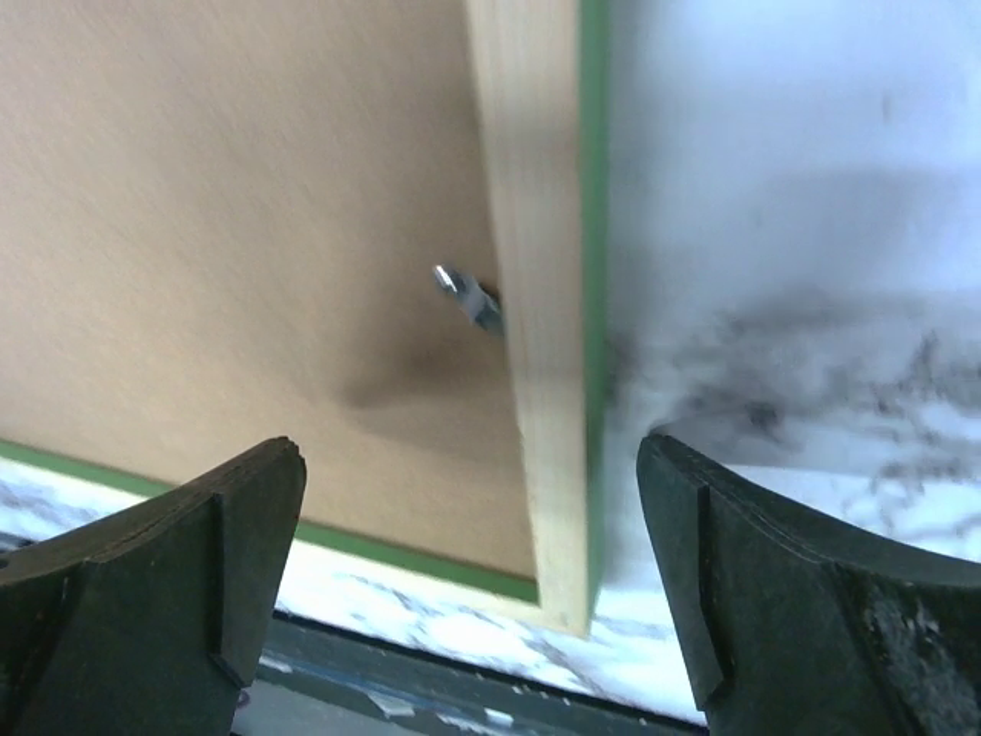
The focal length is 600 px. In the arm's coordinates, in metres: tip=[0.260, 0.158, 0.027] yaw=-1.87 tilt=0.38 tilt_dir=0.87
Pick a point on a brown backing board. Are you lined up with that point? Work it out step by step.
Brown backing board: at (239, 180)
Going straight down, the gripper lands at: (482, 426)
Offset right in the picture ≈ -0.053 m
Offset up in the picture ≈ 0.059 m
Picture right, in the arm's axes = (cos(yaw), sin(yaw)) = (cos(-1.87), sin(-1.87)) = (-0.295, -0.956)
Picture up, in the arm's axes = (-sin(yaw), cos(yaw)) = (0.956, -0.295)
Move = offset right · picture right + offset up · picture up = -0.053 · (-0.295, -0.956) + 0.059 · (0.956, -0.295) = (0.072, 0.033) m
New position = tip + move = (0.260, 0.158) + (0.072, 0.033) = (0.332, 0.191) m
Length of the move = √(0.072² + 0.033²) = 0.079 m
Lined up (within 0.02 m)? 0.079 ≥ 0.02, so no
